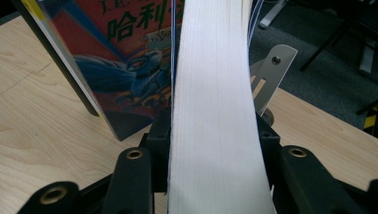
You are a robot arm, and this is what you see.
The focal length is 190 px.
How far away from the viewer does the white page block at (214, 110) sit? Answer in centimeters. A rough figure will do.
8 centimeters
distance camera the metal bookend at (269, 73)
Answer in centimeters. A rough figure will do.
23 centimeters
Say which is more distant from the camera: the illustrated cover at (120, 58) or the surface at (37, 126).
the surface at (37, 126)
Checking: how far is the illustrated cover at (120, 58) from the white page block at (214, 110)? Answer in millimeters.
122 millimeters
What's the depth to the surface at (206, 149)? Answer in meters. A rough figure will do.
0.07 meters
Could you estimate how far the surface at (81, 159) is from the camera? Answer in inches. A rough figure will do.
11 inches
